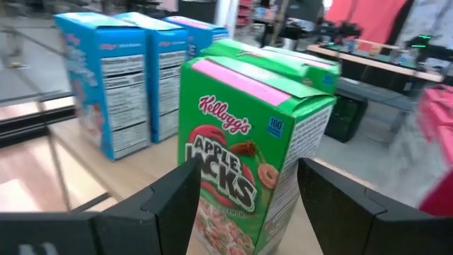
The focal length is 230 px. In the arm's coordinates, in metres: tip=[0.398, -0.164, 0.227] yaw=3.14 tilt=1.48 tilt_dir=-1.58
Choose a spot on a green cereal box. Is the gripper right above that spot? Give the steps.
Green cereal box: pixel (253, 116)
Where the gripper would land: (251, 168)
Gap right in the image: about -0.002 m
Gap up in the image: about 0.006 m
Image right, in the arm's axes = (cos(yaw), sin(yaw)) = (cos(3.14), sin(3.14)) = (-1.000, 0.002)
Image up, in the arm's axes = (-sin(yaw), cos(yaw)) = (-0.002, -1.000)
Move = gap right * image right + gap up * image up = -0.002 * (-1.000, 0.002) + 0.006 * (-0.002, -1.000) = (0.002, -0.006) m
New position = tip + move = (0.398, -0.164) + (0.002, -0.006) = (0.400, -0.170) m
Length of the move = sqrt(0.002^2 + (-0.006)^2) = 0.006 m
Lined up (within 0.02 m)? 0.006 < 0.02, so yes
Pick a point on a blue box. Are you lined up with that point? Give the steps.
Blue box: pixel (102, 41)
Where the gripper would land: (251, 168)
Gap right in the image: about -0.112 m
Gap up in the image: about 0.098 m
Image right, in the arm's axes = (cos(yaw), sin(yaw)) = (cos(3.14), sin(3.14)) = (-1.000, 0.002)
Image up, in the arm's axes = (-sin(yaw), cos(yaw)) = (-0.002, -1.000)
Move = gap right * image right + gap up * image up = -0.112 * (-1.000, 0.002) + 0.098 * (-0.002, -1.000) = (0.112, -0.098) m
New position = tip + move = (0.398, -0.164) + (0.112, -0.098) = (0.510, -0.262) m
Length of the move = sqrt(0.112^2 + (-0.098)^2) = 0.149 m
Lined up (within 0.02 m)? 0.149 >= 0.02, so no
